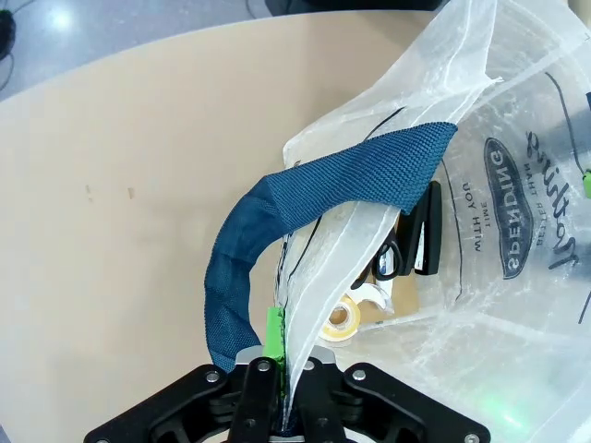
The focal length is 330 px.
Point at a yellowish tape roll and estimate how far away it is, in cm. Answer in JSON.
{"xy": [342, 327], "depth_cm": 22.8}
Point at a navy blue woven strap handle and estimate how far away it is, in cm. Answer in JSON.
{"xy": [389, 170], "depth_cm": 10.4}
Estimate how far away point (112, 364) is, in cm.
35.2
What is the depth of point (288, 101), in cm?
39.1
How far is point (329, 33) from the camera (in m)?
0.399
